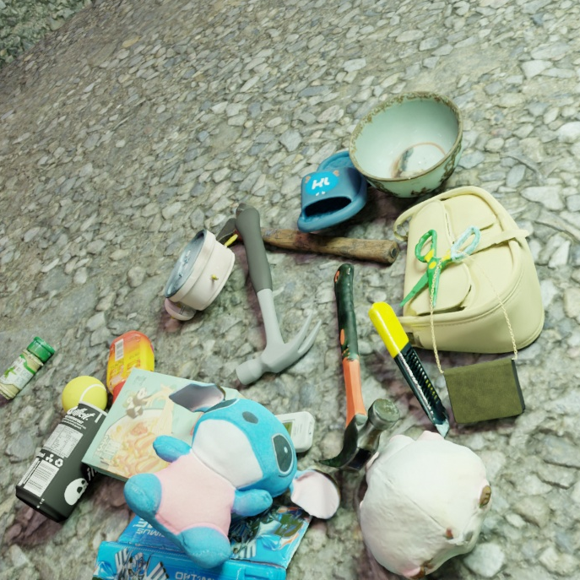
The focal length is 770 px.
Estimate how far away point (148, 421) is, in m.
0.955
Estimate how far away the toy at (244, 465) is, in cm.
83.5
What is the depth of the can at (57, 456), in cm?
103.9
